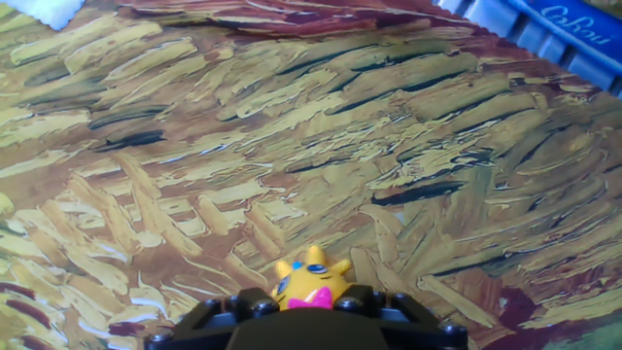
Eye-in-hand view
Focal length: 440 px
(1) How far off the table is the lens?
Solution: It's 11.9 in up.
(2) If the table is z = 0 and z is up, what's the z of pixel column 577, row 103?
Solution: Its height is 0.0 in.
